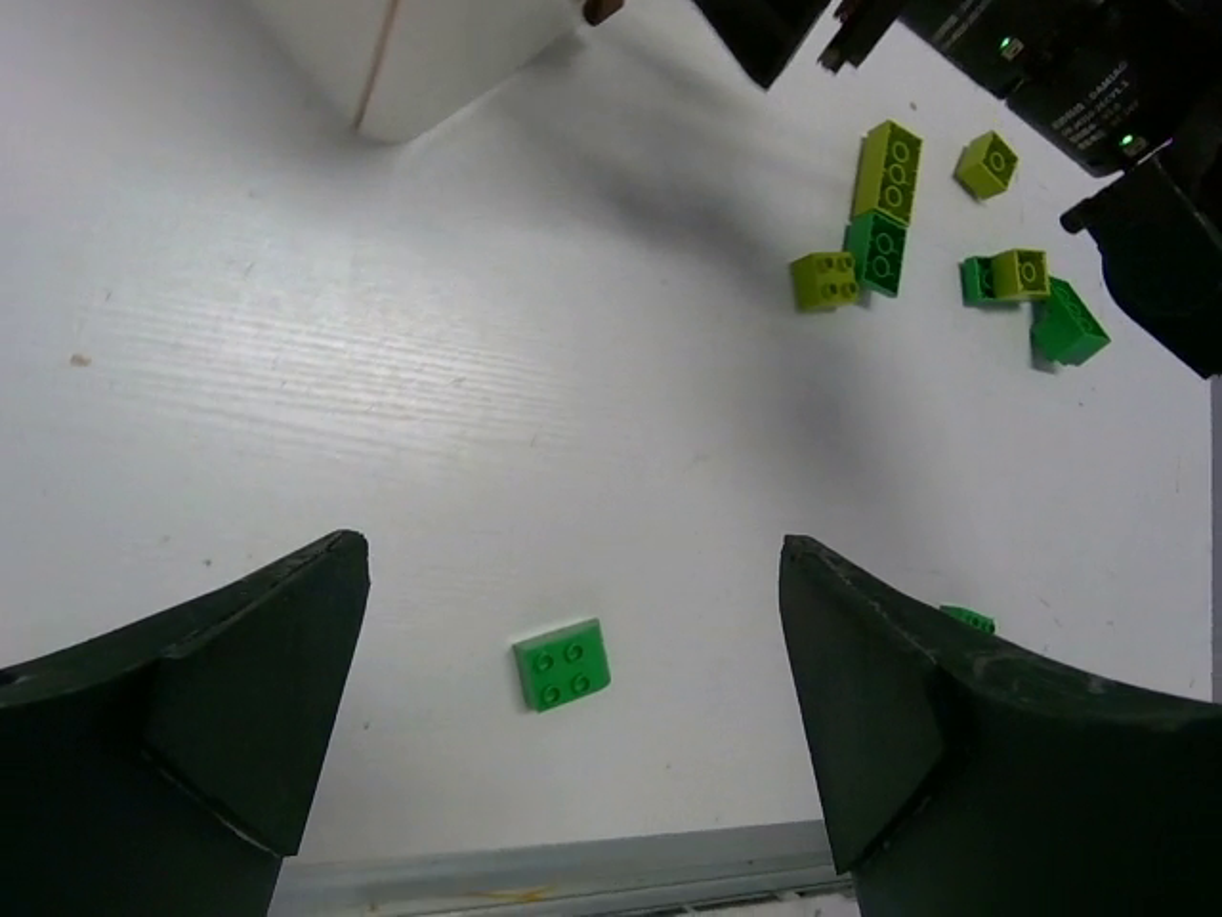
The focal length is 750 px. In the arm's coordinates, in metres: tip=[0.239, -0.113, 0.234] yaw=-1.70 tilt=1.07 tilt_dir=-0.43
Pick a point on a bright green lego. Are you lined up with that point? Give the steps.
Bright green lego: at (562, 663)
Going straight down, the gripper lands at: (357, 547)
Error right in the image ≈ 0.095 m
Error up in the image ≈ -0.056 m
Image right, in the arm's axes = (cos(yaw), sin(yaw)) = (cos(-1.70), sin(-1.70)) = (-0.129, -0.992)
Image up, in the arm's axes = (-sin(yaw), cos(yaw)) = (0.992, -0.129)
Move = error right × image right + error up × image up = 0.095 × (-0.129, -0.992) + (-0.056) × (0.992, -0.129) = (-0.068, -0.087) m
Target = tip + move = (0.239, -0.113) + (-0.068, -0.087) = (0.171, -0.200) m
Length of the move = √((-0.068)² + (-0.087)²) = 0.110 m
Lined up (within 0.02 m)? 0.110 ≥ 0.02, so no
